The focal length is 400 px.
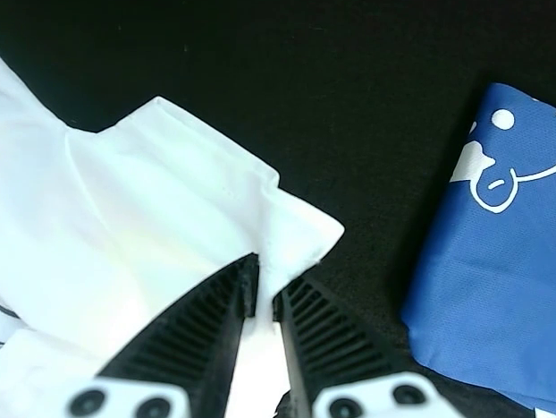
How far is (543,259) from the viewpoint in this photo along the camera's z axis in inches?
8.41

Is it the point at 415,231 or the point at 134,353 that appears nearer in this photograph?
the point at 134,353

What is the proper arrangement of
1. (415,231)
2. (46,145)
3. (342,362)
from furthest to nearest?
(415,231), (46,145), (342,362)

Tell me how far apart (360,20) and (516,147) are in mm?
107

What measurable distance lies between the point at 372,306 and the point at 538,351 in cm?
9.3

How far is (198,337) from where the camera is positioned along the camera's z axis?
0.322 ft

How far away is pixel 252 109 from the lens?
0.217 meters

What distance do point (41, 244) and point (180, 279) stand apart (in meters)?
0.058

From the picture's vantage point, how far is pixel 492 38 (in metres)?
0.220

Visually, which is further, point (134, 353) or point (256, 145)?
point (256, 145)

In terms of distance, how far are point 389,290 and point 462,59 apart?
136 mm

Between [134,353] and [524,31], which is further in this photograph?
[524,31]

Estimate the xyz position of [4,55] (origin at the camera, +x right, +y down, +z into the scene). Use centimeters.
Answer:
(-13.8, -7.7, 20.7)

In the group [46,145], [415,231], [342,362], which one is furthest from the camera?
[415,231]

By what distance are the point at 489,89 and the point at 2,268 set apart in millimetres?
248

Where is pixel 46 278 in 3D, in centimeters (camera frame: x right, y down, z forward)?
(-9.3, 2.8, 16.7)

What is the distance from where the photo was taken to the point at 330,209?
22.4 cm

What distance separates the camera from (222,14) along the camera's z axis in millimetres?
211

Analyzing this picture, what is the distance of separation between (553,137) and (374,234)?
0.352 ft

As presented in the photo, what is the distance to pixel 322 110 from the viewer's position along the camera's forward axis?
0.720ft

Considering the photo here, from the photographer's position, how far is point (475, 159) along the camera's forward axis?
214mm

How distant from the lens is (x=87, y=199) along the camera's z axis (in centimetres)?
16.4

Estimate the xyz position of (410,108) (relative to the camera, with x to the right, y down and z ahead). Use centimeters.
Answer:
(7.4, -5.6, 22.2)
